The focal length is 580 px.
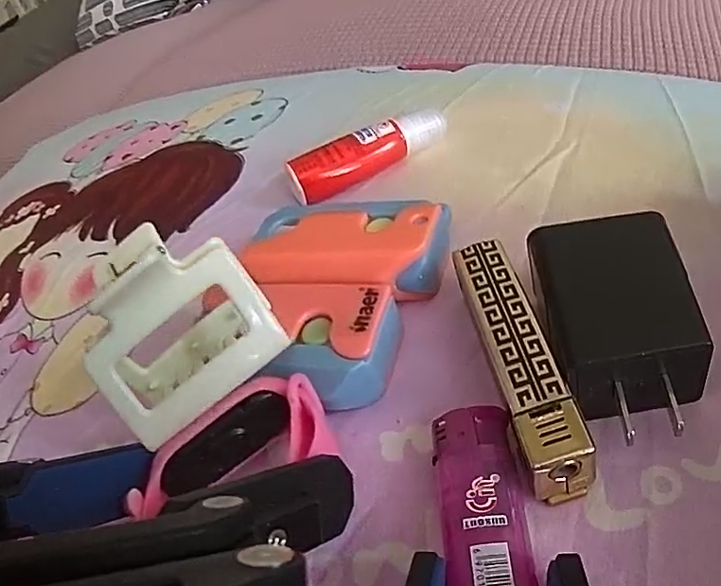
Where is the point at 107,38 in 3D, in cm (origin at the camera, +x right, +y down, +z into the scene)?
(-55.5, -55.7, 107.8)

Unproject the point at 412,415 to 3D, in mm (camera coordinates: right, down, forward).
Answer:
(14, 34, 161)

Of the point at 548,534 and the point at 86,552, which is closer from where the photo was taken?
the point at 86,552

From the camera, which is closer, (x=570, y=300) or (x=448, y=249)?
(x=570, y=300)

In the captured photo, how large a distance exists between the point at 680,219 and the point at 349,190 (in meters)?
0.138

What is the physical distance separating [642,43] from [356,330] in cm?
33.0

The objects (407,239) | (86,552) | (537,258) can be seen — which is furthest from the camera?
(407,239)

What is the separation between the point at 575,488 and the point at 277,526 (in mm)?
70

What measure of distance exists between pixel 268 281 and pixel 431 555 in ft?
0.395

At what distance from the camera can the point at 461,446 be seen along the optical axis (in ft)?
0.439

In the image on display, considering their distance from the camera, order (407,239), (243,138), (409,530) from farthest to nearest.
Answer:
1. (243,138)
2. (407,239)
3. (409,530)

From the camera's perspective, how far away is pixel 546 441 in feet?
0.401

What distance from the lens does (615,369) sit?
0.127 meters

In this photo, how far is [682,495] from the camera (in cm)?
11.7

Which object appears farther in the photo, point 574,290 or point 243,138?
point 243,138

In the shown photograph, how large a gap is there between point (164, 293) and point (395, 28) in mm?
397

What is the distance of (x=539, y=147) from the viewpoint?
0.798 feet

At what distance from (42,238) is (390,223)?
0.250 meters

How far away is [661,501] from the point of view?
0.386 ft

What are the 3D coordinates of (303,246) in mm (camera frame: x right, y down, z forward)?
(-20, -16, 200)

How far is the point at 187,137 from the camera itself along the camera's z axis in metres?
0.365

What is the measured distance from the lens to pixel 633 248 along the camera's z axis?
5.75 inches

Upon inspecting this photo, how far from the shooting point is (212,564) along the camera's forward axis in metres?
0.062
